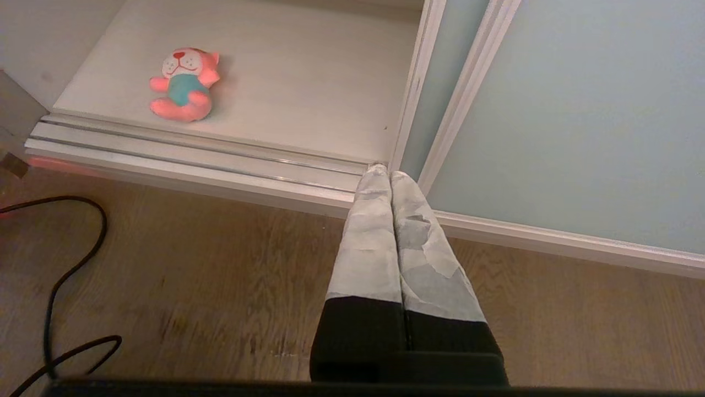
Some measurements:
(1) What's the z-distance of the sliding wardrobe door near (578, 111) from the camera?
A) 0.399 m B) 0.220 m
Solution: A)
(2) Work out how far point (152, 242) is from the camera's viewpoint.
A) 1.193 m B) 0.696 m
Solution: B)
(3) Give me the range from the camera to point (269, 349).
A) 0.623 m B) 1.346 m
Solution: A)
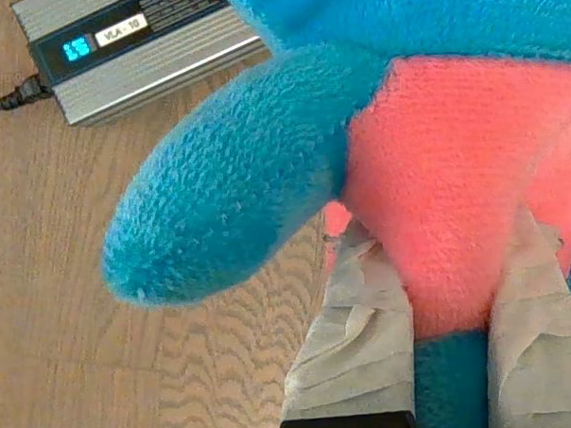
(4) What's the z-distance of point (90, 119) from the camera?
A) 0.513 m B) 0.920 m C) 1.649 m D) 0.286 m
Solution: A)
(5) Work out how far point (35, 212) is from the camera's viewpoint.
A) 0.577 m B) 0.229 m C) 0.363 m D) 0.144 m
Solution: A)
(6) Give me the range from the camera to point (27, 202).
A) 0.576 m B) 0.321 m
Solution: A)
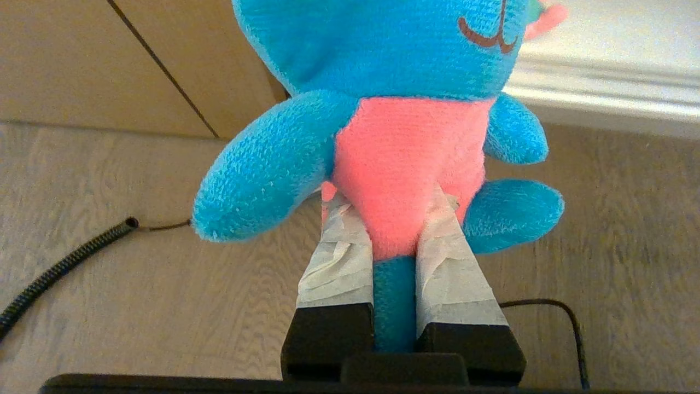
(7) What's the z-distance of the wooden floor near (136, 306) from the camera?
A) 0.302 m B) 0.649 m
Solution: B)
(8) Work out how far point (542, 307) is from the camera's viewpoint.
A) 0.641 m B) 1.048 m C) 2.802 m D) 1.714 m
Solution: A)
(9) Give me the range from the camera to point (658, 60).
A) 0.702 m B) 0.350 m C) 0.174 m
Solution: A)
